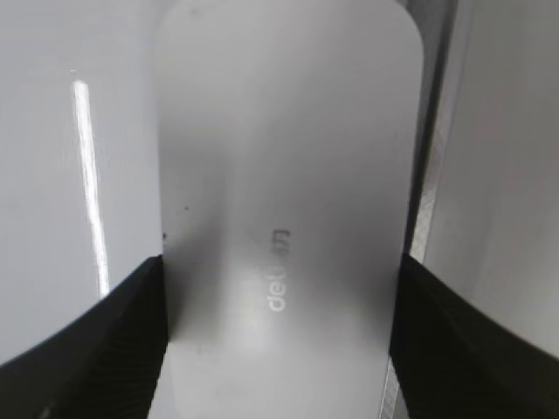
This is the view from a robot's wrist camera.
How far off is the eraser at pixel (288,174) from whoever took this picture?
10.6 cm

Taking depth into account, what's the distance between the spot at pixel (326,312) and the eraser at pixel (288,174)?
3.9 cm

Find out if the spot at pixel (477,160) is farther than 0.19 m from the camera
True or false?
False

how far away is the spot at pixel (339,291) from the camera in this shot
11.3 cm

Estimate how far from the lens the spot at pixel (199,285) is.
11.4 cm

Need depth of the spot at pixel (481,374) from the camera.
6.6 cm

